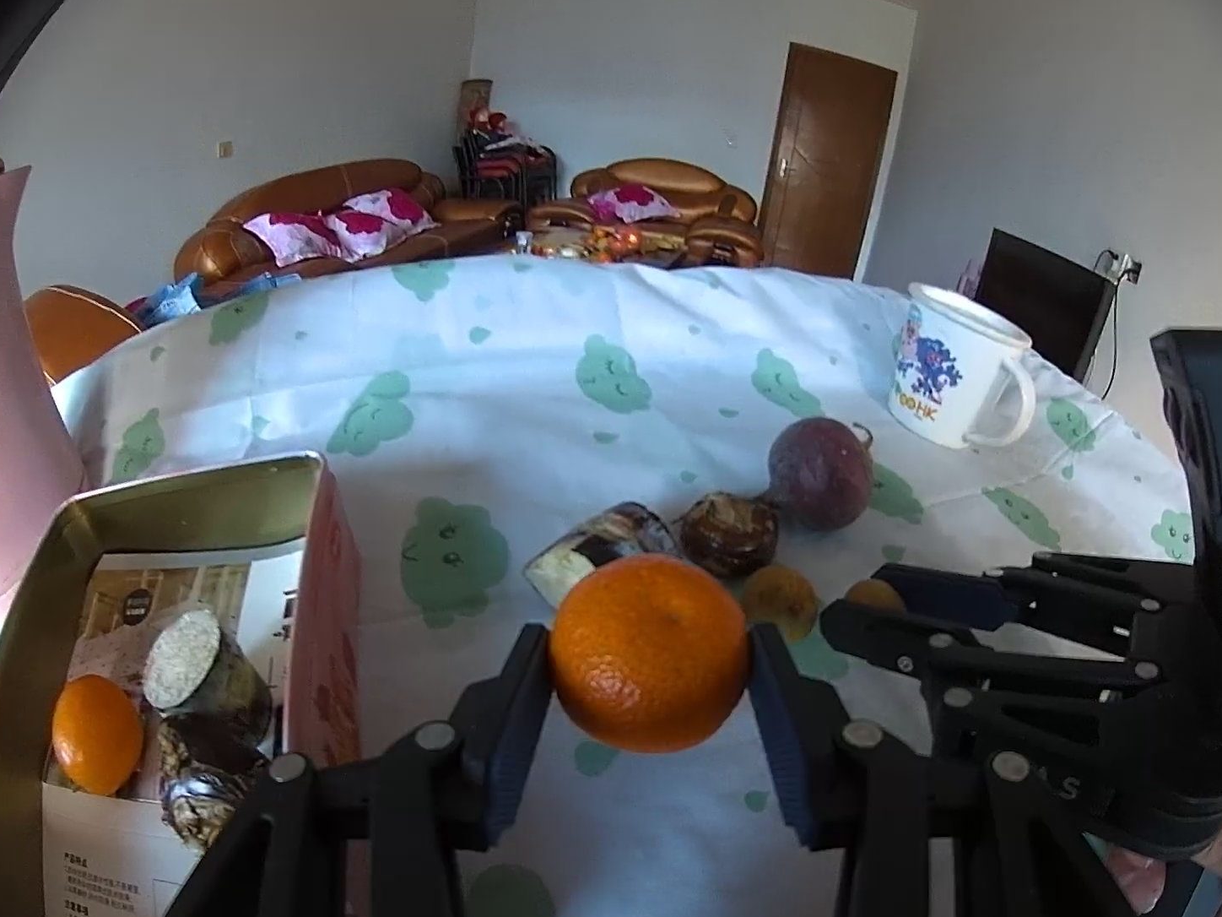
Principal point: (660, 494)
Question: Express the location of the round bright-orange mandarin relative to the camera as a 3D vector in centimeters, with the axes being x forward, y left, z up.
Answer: [9.9, 0.0, -2.9]

